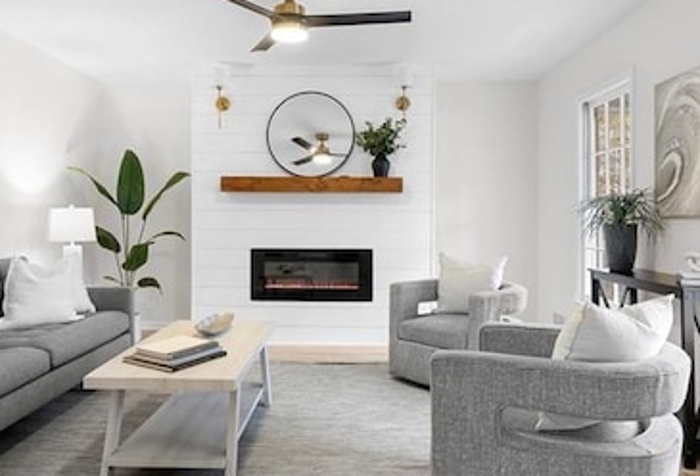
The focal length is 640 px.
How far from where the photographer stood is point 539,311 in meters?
6.24

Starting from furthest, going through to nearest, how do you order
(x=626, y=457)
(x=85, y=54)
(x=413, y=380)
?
(x=85, y=54), (x=413, y=380), (x=626, y=457)

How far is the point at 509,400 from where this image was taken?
6.95 feet

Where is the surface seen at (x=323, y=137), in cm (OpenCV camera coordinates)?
(-24, -91, 569)

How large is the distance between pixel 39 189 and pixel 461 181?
150 inches

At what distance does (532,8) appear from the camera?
4.10 m

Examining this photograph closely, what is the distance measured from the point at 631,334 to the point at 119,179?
15.4ft

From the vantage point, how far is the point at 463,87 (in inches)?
250

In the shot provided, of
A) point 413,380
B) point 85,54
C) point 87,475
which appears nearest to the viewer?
point 87,475

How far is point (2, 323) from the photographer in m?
3.79

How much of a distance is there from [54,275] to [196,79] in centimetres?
240

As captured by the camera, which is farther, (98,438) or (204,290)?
(204,290)

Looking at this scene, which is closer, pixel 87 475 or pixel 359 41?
pixel 87 475

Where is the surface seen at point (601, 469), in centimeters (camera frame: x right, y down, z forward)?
(79, 72, 204)

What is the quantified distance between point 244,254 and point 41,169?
181cm

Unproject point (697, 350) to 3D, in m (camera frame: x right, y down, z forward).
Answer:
(1.79, 0.57, 3.34)

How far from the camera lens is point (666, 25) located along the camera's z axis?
3.76m

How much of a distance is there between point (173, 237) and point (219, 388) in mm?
3890

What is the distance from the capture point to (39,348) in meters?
3.36

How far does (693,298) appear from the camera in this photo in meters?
2.97

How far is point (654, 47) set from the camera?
390 cm

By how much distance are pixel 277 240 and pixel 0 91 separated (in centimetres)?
247

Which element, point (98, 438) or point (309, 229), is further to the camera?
point (309, 229)
